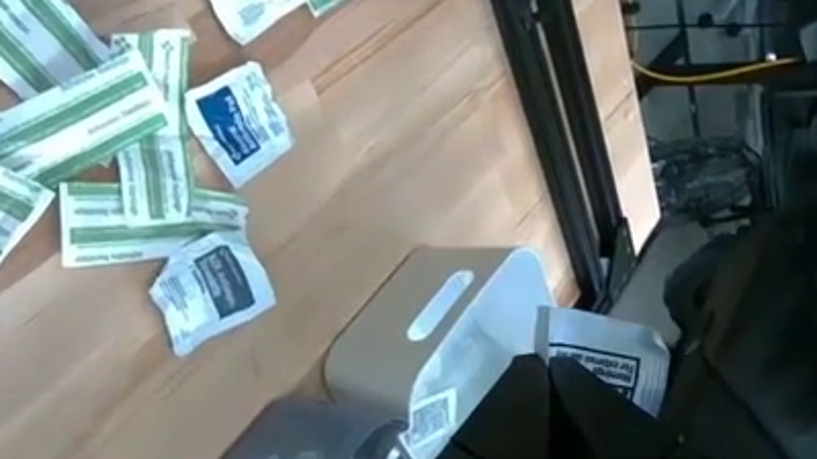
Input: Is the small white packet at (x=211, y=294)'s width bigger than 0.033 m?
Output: Yes
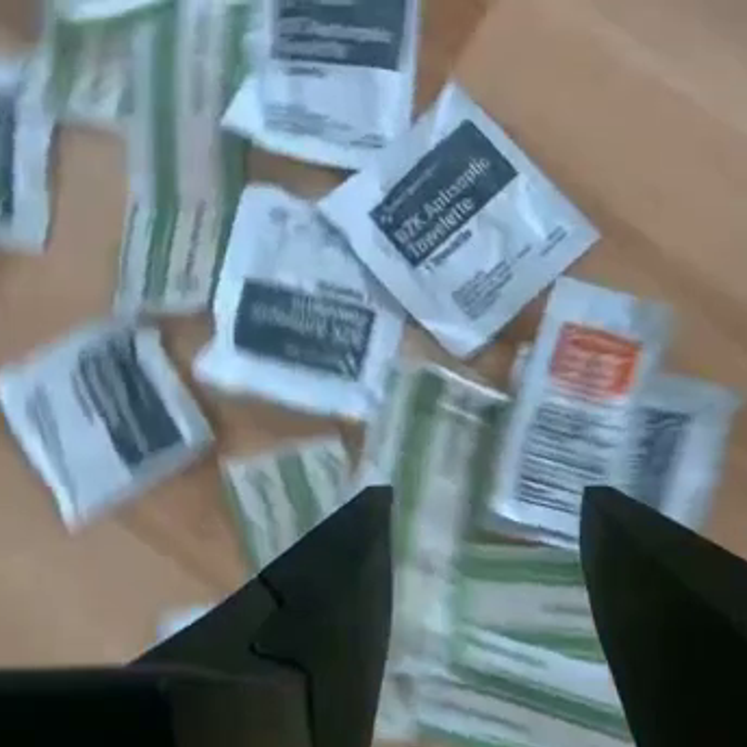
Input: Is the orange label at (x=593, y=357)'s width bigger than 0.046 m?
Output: No
